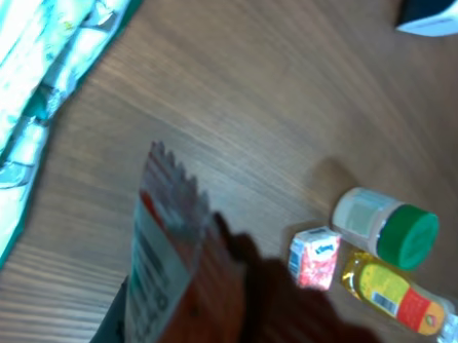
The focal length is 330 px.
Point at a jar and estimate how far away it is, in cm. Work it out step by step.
Location: (382, 224)
Endpoints: (373, 254), (395, 199)
Span in the image = √((395 - 373)² + (254 - 199)²) = 59 px
Physical span ≈ 6.2 cm
Depth = focal length × physical span / span in the image = 330 × 6.2 / 59 = 34.7 cm
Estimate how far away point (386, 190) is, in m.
0.436
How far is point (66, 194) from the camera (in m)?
0.235
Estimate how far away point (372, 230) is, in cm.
34.7
